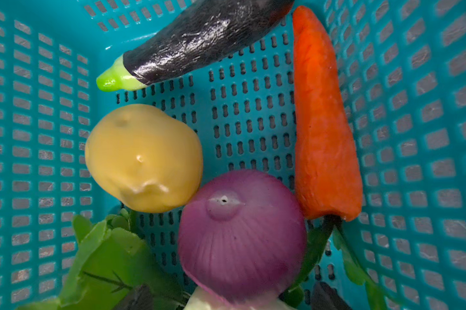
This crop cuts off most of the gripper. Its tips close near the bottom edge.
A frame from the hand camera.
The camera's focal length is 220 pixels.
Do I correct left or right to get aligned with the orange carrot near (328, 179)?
right
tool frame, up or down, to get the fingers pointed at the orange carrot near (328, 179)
up
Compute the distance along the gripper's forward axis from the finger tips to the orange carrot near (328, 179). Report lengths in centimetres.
4.6 cm
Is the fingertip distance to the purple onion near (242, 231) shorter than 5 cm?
yes
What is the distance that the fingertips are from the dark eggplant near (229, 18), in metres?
0.158 m
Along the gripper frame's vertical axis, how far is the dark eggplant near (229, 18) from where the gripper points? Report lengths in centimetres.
11.0 cm up
